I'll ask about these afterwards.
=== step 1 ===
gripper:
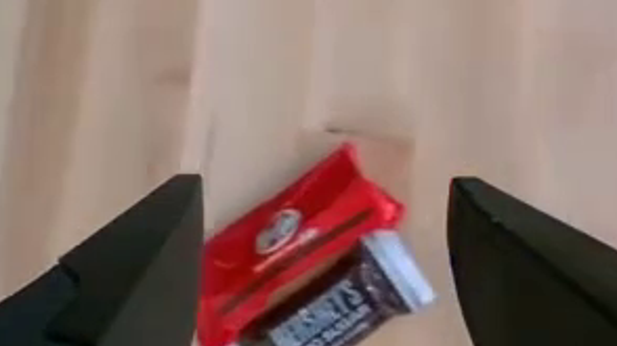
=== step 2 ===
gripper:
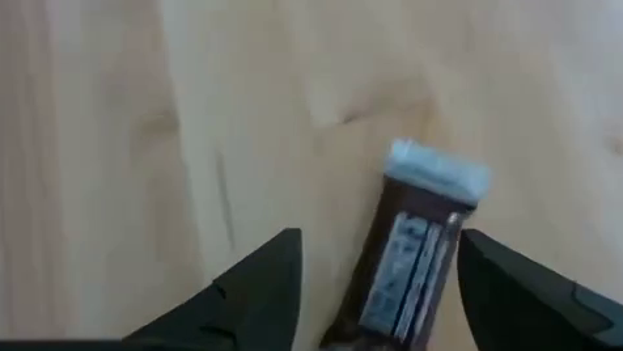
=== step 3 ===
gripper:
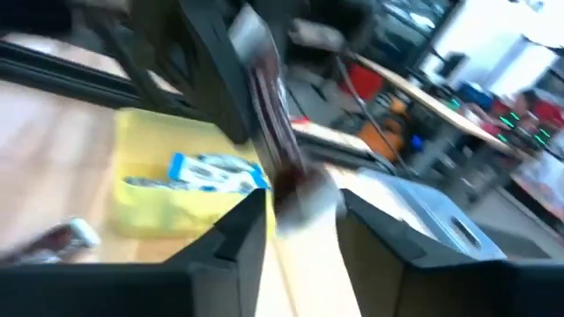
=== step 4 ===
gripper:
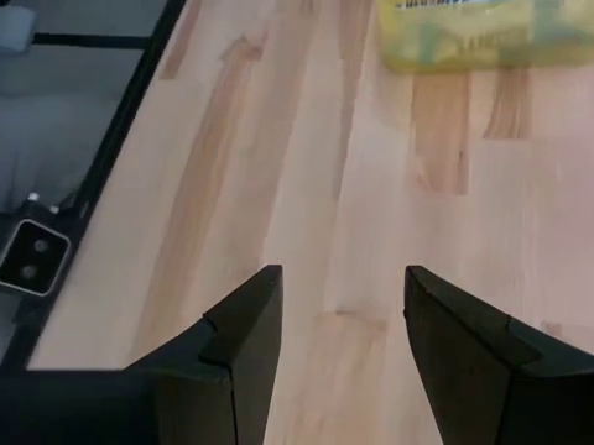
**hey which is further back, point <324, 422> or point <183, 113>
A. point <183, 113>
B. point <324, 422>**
A

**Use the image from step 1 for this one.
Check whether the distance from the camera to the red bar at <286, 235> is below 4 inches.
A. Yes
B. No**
B

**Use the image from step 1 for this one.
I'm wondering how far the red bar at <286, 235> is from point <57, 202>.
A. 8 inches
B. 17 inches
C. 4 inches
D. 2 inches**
C

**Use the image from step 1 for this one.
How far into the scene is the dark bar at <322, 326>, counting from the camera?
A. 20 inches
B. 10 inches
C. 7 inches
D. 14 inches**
B

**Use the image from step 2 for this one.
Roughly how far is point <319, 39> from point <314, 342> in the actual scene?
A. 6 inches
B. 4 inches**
B

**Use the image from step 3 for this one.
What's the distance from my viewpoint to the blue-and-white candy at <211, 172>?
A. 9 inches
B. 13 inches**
B

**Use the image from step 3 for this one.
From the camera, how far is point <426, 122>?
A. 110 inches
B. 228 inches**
A

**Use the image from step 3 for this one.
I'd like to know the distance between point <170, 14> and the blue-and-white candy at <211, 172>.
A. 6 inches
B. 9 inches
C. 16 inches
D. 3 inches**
B

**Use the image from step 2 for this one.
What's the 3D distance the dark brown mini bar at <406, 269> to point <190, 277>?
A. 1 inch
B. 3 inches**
B

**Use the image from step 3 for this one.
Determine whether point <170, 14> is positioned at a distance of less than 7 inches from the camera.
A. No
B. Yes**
B

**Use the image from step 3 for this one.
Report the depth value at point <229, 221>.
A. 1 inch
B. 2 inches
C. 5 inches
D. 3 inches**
D

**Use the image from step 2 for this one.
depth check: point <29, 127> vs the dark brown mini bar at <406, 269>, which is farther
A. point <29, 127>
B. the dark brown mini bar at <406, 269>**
A

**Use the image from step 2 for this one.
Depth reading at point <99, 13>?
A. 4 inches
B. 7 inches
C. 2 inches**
B

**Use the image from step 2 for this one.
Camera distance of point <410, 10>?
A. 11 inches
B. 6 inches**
B

